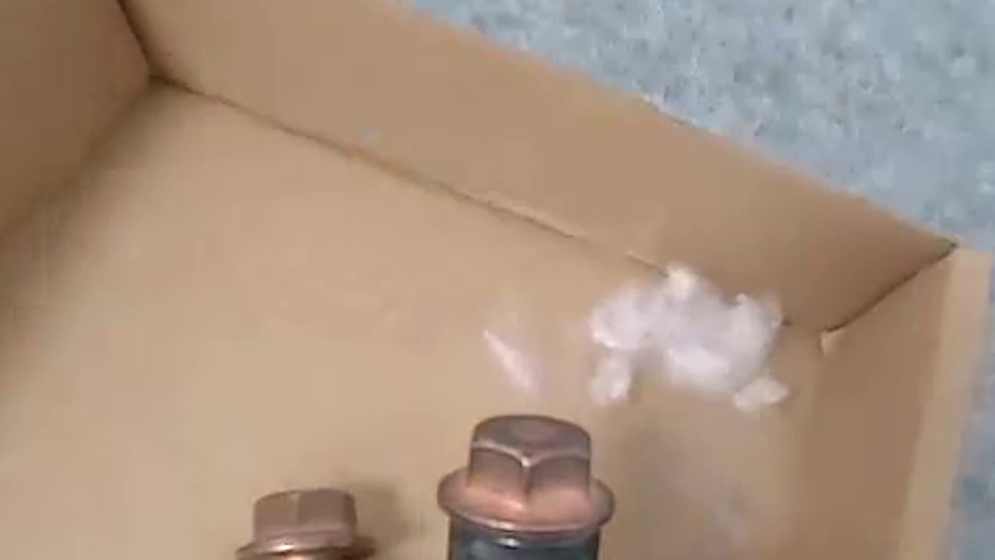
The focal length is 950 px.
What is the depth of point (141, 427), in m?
0.19
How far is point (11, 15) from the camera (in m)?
0.17
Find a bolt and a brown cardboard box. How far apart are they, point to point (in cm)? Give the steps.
Bolt: pixel (525, 486), depth ≈ 11.4 cm
Brown cardboard box: pixel (213, 206), depth ≈ 20.4 cm
Offset in the image plane ≈ 8.8 cm
Depth offset = 20.4 - 11.4 = 9.0 cm
Total distance = √(offset in the image plane² + depth offset²) = √(8.8² + 9.0²) = 12.6 cm
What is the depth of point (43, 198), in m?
0.20
